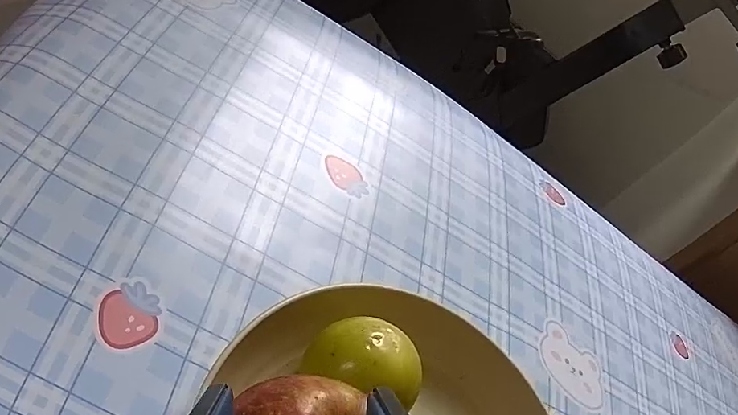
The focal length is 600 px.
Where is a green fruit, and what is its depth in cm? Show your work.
Pixel: (362, 352)
Endpoints: (315, 337), (421, 373)
Size in the image = √((421 − 315)² + (373 − 337)²) = 112 px
True size ≈ 4.3 cm
Distance = focal length × true size / size in the image = 600 × 4.3 / 112 = 23.0 cm
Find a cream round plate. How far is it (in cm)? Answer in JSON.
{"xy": [473, 381], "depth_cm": 27.1}
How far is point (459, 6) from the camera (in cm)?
100.8
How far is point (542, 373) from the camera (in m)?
0.33
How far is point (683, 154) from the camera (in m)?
1.05
